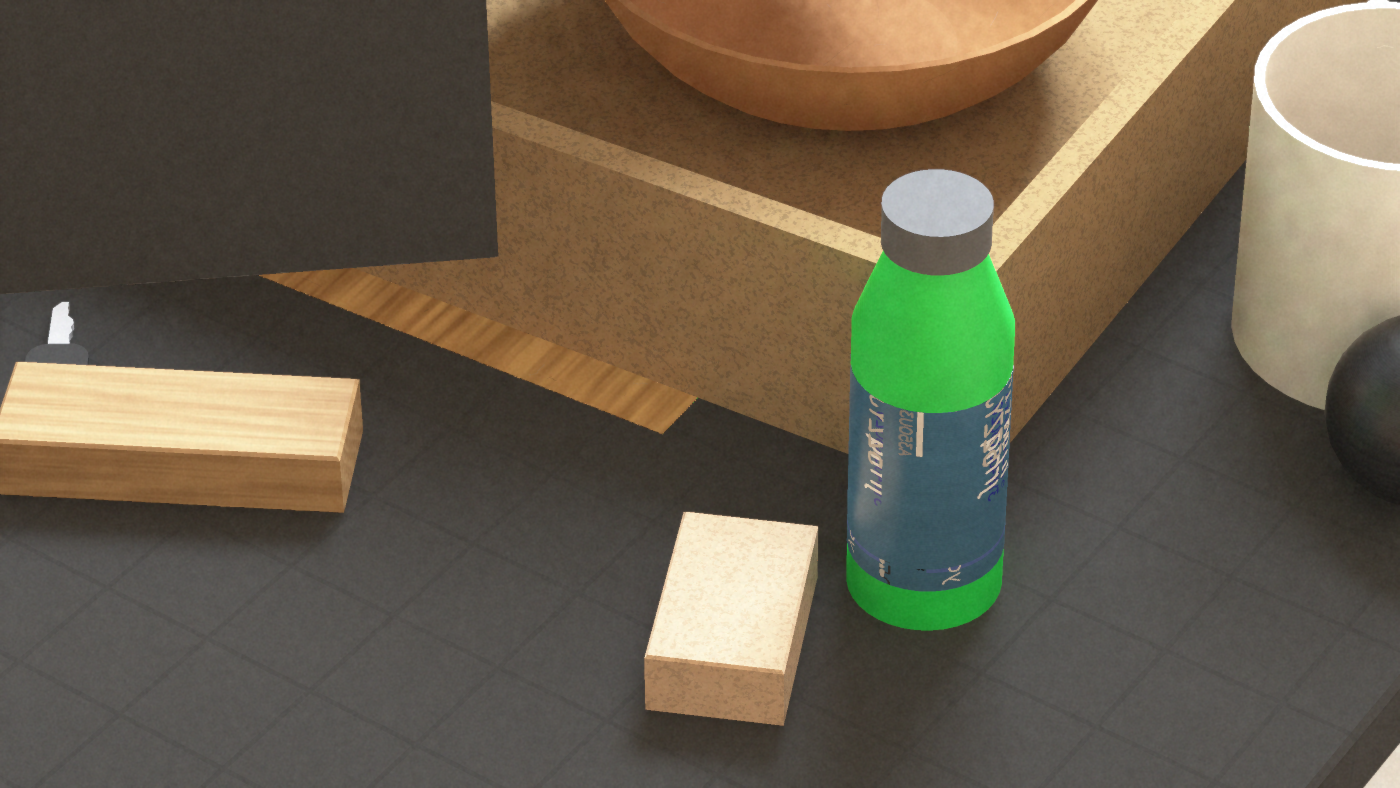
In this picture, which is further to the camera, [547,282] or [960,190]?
[547,282]

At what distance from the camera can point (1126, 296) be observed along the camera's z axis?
130.9cm

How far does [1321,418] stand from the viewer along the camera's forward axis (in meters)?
1.268

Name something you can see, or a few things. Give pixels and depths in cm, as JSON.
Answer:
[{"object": "mug", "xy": [1320, 196], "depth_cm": 122.5}, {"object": "box", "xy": [732, 618], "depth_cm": 117.0}]

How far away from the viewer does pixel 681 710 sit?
1.169 meters

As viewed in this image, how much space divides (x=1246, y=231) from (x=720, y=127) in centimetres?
19.7

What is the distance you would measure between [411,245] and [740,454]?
0.183m

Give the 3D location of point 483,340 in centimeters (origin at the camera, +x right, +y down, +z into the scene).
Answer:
(-6.7, -1.6, 129.9)

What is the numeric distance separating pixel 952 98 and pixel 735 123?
0.084 meters

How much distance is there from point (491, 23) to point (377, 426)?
20.9cm

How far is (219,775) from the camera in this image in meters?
1.154

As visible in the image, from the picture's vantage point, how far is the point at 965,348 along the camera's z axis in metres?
1.136

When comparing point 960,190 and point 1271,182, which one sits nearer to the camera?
point 960,190

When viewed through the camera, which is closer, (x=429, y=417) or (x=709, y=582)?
(x=709, y=582)

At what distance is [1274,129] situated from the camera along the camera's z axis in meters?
1.229

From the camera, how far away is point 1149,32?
1.419m

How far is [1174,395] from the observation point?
1276 millimetres

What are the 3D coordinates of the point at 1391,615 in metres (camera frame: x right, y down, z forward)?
(0.197, 0.063, 1.200)
